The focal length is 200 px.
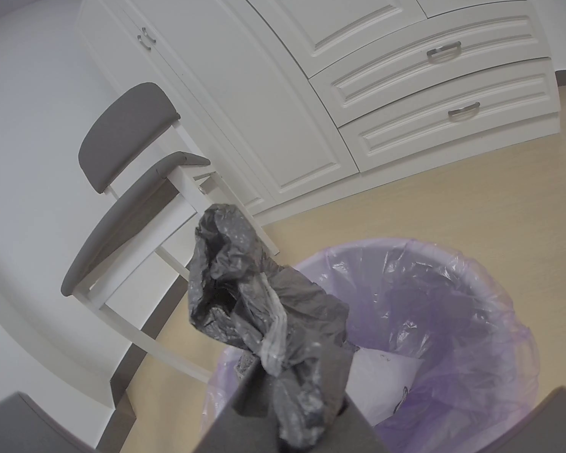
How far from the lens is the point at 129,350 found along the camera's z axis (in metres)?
0.702

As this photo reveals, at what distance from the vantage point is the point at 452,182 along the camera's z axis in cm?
47.4

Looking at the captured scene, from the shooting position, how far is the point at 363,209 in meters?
0.659

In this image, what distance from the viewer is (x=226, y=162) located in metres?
0.867

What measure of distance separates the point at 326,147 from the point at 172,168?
55.4 centimetres

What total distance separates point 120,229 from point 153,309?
0.875 metres

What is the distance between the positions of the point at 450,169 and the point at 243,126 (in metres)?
0.754

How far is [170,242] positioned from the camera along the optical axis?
1073 millimetres

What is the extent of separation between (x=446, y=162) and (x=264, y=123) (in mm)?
662

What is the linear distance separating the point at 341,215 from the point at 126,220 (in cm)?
65.0

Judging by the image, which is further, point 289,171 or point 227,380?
point 289,171

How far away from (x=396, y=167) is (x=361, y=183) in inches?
5.65

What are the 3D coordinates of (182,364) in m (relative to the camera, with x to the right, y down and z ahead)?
(-0.251, 0.336, 0.388)

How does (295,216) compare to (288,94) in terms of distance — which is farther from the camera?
(295,216)

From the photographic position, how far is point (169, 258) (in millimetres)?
667

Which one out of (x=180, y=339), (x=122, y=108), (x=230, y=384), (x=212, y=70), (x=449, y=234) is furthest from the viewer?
(x=180, y=339)

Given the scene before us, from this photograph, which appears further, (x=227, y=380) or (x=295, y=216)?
(x=295, y=216)

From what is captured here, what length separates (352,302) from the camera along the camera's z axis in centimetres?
19.2

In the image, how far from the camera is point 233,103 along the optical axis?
0.665 metres

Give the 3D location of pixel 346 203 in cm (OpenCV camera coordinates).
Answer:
(24.9, -9.1, 75.4)

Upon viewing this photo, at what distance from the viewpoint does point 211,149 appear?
2.753 feet

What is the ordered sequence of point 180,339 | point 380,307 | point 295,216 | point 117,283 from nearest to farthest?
point 380,307 < point 117,283 < point 180,339 < point 295,216

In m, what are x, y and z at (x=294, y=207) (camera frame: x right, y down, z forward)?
(0.052, -0.091, 0.925)
